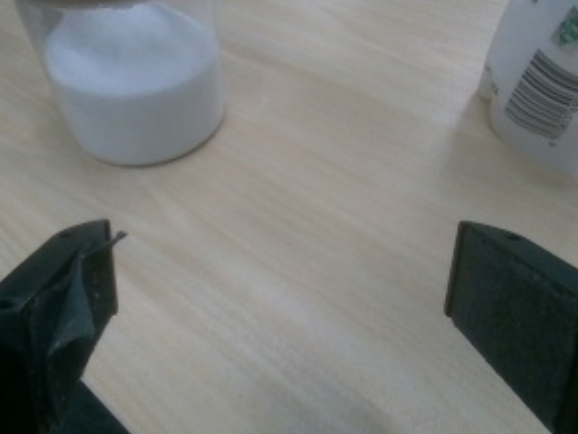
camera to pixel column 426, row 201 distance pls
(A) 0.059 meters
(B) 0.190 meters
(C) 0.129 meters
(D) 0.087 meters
(B) 0.190 meters
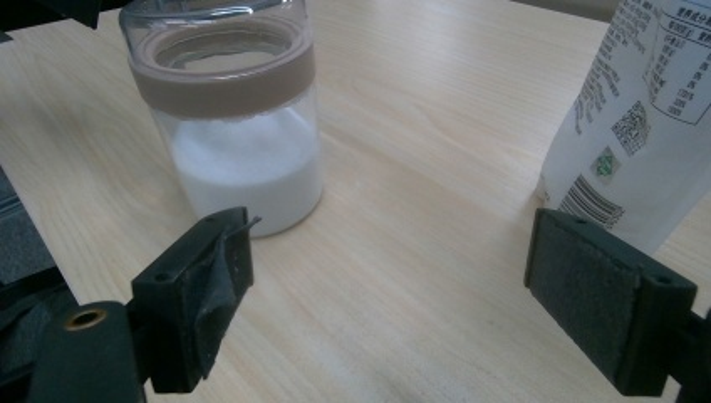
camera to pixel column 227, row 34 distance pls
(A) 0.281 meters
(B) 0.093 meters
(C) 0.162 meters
(C) 0.162 meters
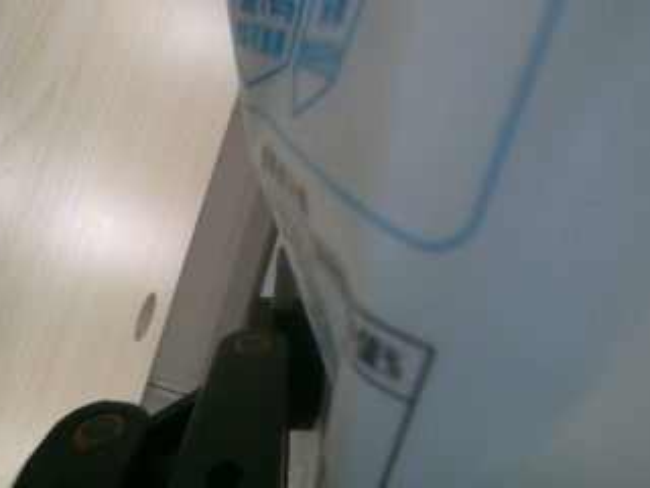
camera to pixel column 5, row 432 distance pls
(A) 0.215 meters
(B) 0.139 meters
(A) 0.215 meters
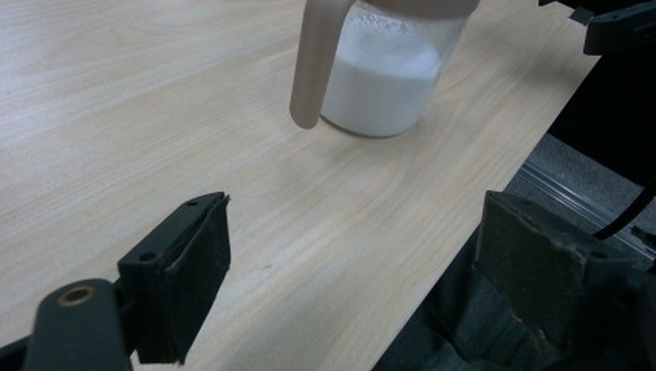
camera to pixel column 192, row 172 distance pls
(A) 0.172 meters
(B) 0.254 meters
(A) 0.172 meters
